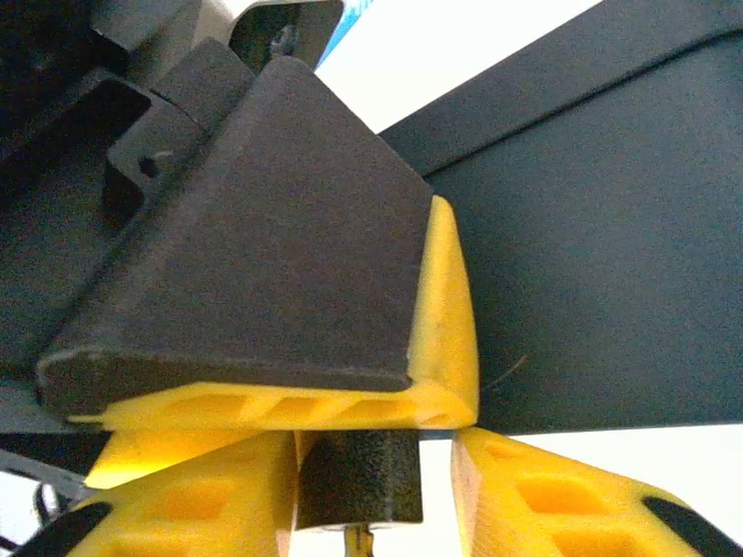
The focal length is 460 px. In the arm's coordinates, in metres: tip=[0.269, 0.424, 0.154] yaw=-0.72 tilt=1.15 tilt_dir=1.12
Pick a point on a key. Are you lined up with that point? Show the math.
Key: at (358, 536)
Spot straight below the gripper: (373, 452)
Error right in the picture ≈ -0.004 m
Error up in the picture ≈ -0.015 m
Picture right, in the arm's axes = (cos(yaw), sin(yaw)) = (cos(-0.72), sin(-0.72)) = (0.752, -0.659)
Picture up, in the arm's axes = (-sin(yaw), cos(yaw)) = (0.659, 0.752)
Move = error right * picture right + error up * picture up = -0.004 * (0.752, -0.659) + (-0.015) * (0.659, 0.752) = (-0.013, -0.009) m
Target = tip + move = (0.269, 0.424) + (-0.013, -0.009) = (0.256, 0.415) m
Distance to move = sqrt((-0.013)^2 + (-0.009)^2) = 0.016 m
Lined up (within 0.02 m)? 0.016 < 0.02, so yes
